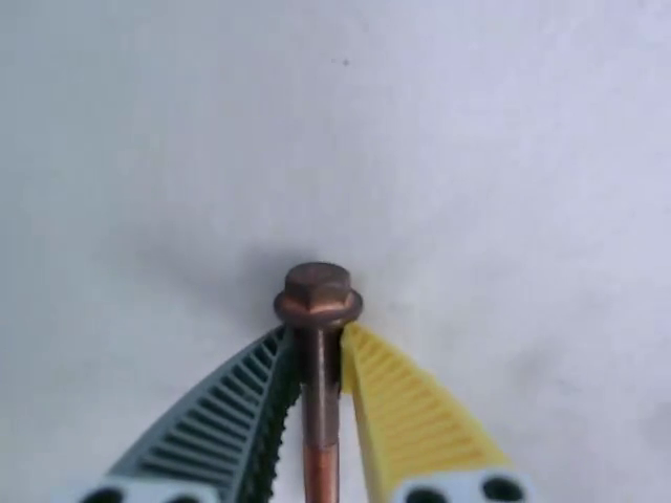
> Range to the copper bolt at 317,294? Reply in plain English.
Somewhere near 0.113 meters.
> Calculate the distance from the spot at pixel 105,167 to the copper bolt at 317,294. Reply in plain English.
0.059 meters or so.
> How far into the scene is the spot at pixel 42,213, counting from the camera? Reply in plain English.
Close to 0.116 meters.
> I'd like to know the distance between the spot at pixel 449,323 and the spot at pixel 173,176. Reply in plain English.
roughly 0.081 meters
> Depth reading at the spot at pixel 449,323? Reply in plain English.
I'd estimate 0.128 meters.
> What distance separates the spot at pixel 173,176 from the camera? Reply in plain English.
Maybe 0.115 meters.
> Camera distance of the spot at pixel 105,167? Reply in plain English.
0.114 meters.
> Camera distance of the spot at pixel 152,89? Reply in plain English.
Estimated at 0.110 meters.
